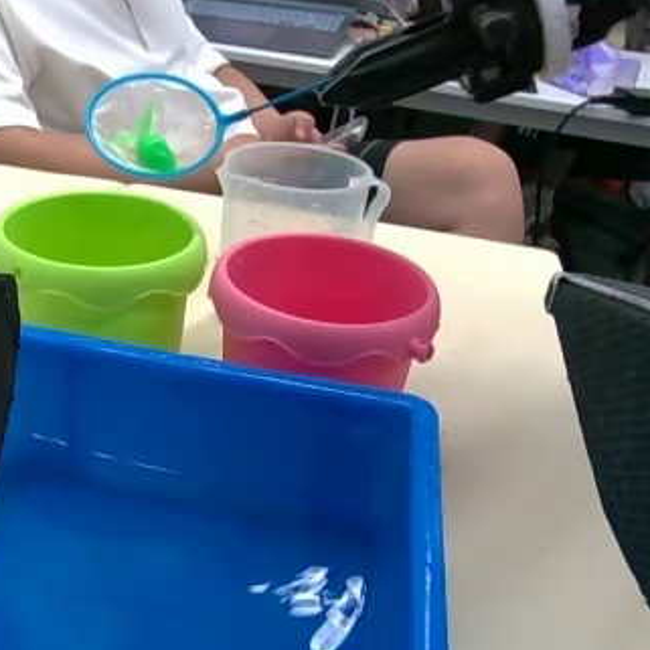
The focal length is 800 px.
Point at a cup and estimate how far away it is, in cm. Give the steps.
Location: (264, 203)
Opposite edges: (226, 198), (385, 185)
Span in pixels = √((385 − 226)² + (198 − 185)²) = 160 px
Actual span ≈ 9.1 cm
Distance = focal length × actual span ÷ span in pixels = 800 × 9.1 ÷ 160 = 45.5 cm
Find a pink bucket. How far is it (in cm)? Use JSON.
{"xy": [337, 306], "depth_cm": 43.4}
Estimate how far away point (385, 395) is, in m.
0.316
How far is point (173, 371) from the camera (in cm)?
32.8
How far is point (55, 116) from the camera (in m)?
0.934
